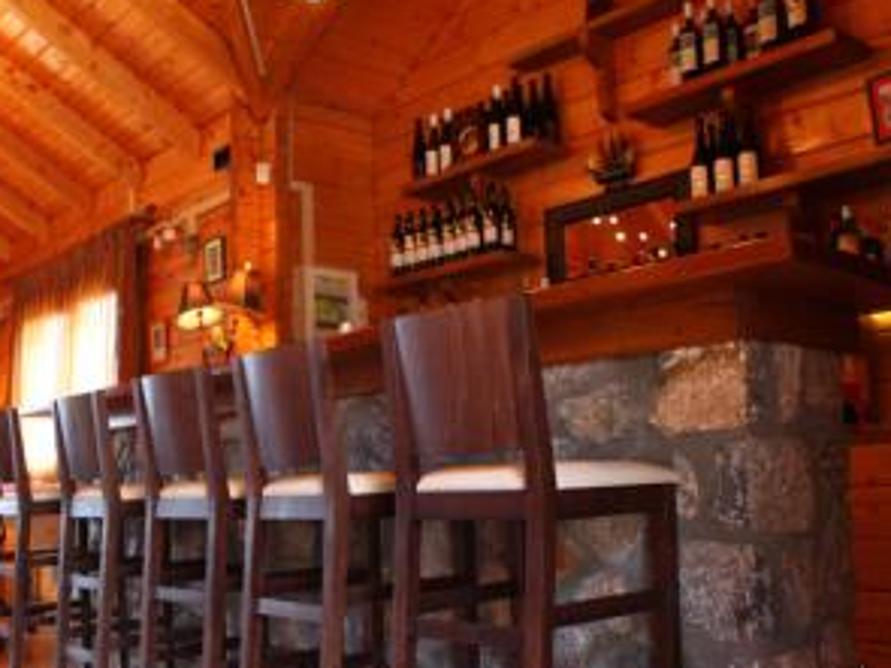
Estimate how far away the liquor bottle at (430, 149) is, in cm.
506.6
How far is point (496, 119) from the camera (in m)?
4.77
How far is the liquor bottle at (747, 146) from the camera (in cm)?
383.4
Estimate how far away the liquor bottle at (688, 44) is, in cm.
392.8
